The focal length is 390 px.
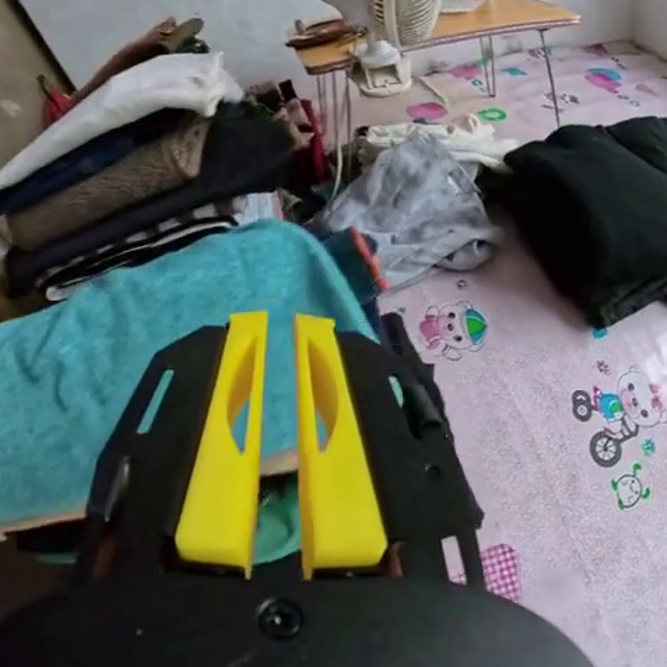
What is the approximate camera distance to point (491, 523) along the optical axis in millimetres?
417

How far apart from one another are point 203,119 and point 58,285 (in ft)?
0.900

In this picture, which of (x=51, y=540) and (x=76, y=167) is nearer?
(x=51, y=540)

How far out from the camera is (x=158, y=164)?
0.341 meters

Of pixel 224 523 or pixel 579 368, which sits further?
pixel 579 368

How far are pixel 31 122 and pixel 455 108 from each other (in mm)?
1344

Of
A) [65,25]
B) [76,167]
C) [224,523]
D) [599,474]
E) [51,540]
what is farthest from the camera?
[65,25]

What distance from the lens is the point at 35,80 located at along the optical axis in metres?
0.843

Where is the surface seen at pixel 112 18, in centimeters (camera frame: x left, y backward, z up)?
(59.5, -77.3, 90.1)

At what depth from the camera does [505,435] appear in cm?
47.5

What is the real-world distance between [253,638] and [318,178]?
2.861ft

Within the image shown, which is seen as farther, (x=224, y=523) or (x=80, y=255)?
(x=80, y=255)

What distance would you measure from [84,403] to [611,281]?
2.102 feet

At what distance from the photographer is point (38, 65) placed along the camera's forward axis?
0.810 meters

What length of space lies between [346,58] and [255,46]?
0.613 m

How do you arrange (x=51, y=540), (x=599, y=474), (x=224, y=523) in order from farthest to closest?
(x=599, y=474), (x=51, y=540), (x=224, y=523)

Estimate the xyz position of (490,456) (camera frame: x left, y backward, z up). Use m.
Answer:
(-0.198, -0.465, -0.152)

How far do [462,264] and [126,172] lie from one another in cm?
50.9

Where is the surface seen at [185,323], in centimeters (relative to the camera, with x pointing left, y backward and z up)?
(10.1, -25.6, 0.6)

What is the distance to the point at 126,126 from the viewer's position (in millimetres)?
325

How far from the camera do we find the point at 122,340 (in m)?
0.250

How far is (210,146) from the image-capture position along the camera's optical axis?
381 mm

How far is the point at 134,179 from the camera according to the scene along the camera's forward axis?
345 mm
